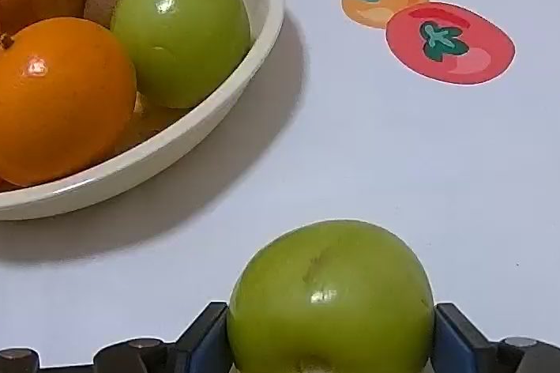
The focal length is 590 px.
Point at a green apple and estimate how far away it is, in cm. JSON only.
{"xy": [331, 322], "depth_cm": 11.6}
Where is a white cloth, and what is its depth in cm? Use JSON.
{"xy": [516, 180], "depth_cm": 21.3}
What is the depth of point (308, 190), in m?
0.211
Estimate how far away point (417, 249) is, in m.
0.194
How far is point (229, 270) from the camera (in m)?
0.190
